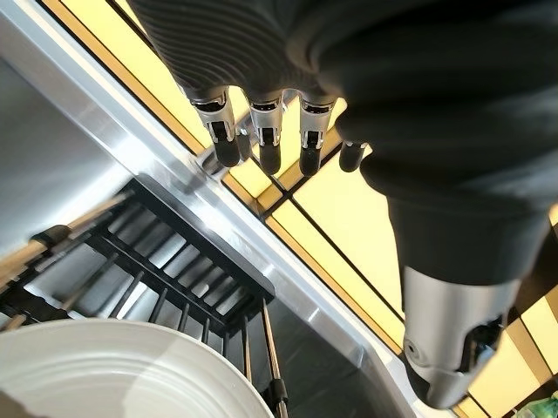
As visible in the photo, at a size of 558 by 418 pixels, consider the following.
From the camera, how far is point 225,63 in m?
0.078

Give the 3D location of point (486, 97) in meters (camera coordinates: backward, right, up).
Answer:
(-0.044, 0.032, 0.020)

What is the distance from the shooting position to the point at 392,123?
5.4cm

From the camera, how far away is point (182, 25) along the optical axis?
6.7cm

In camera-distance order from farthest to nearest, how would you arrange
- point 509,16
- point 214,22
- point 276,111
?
point 276,111, point 214,22, point 509,16

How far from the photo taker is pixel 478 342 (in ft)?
0.229

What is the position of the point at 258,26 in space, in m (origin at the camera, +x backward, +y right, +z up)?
(-0.061, -0.006, 0.044)

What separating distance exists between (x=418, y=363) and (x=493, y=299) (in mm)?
31

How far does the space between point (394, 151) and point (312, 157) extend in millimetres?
137

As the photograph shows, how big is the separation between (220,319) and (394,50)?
0.389 metres

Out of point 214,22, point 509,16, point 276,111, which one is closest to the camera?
point 509,16

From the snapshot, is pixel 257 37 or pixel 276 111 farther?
pixel 276 111

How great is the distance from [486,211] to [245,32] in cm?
6.4

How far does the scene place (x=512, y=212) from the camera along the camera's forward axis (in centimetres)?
5.0

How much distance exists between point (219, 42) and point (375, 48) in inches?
1.65

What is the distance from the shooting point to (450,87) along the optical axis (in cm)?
4.6

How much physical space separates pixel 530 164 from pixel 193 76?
92 millimetres

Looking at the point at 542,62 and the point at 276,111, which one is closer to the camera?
the point at 542,62

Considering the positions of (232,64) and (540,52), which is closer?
(540,52)

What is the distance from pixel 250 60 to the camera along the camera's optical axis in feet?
0.244

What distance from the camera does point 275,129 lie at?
16.9 centimetres

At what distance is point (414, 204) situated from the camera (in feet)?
0.193

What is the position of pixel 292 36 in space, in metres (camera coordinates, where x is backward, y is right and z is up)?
(-0.057, 0.002, 0.039)
